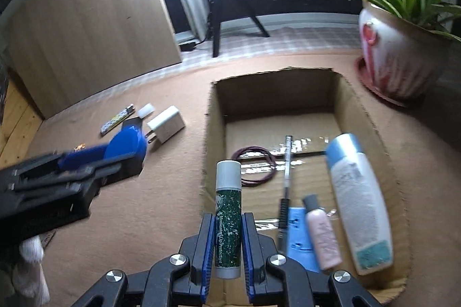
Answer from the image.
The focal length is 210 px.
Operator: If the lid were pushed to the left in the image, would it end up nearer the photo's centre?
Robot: no
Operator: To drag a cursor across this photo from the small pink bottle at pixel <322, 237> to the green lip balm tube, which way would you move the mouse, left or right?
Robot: left
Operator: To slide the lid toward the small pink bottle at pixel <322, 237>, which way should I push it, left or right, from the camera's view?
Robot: right
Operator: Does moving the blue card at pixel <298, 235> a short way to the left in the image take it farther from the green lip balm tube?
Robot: no
